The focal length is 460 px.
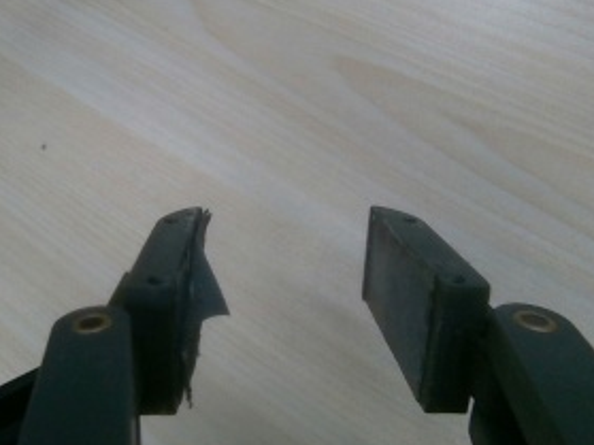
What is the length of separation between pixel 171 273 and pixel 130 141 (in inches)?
4.29

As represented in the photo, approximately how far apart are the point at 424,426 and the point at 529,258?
0.060 metres

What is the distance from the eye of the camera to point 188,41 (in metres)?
0.184

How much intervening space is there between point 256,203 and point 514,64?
0.105 meters

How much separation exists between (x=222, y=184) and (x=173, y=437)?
3.25 inches

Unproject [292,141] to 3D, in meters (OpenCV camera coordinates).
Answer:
(-0.002, -0.029, 0.166)

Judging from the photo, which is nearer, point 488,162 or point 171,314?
point 171,314

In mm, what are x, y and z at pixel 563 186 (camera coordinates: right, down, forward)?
(84, -12, 157)

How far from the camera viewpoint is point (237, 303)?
0.485 feet

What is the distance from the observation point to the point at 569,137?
6.41 inches

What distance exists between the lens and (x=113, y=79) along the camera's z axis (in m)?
0.179

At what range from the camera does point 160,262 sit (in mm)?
80

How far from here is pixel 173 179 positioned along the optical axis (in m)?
0.163

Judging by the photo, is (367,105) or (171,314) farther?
(367,105)

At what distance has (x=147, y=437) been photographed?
0.442ft

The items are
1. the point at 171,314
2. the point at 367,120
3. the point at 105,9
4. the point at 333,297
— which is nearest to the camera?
the point at 171,314

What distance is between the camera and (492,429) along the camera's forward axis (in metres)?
0.070

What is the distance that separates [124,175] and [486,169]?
126 millimetres

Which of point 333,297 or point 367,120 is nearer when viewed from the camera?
point 333,297

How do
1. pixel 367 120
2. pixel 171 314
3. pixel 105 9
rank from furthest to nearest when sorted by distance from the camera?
pixel 105 9 > pixel 367 120 > pixel 171 314

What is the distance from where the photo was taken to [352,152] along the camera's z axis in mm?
164

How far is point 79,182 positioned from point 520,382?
0.154 m

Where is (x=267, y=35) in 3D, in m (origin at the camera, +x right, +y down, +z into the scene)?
(-0.012, -0.075, 0.183)
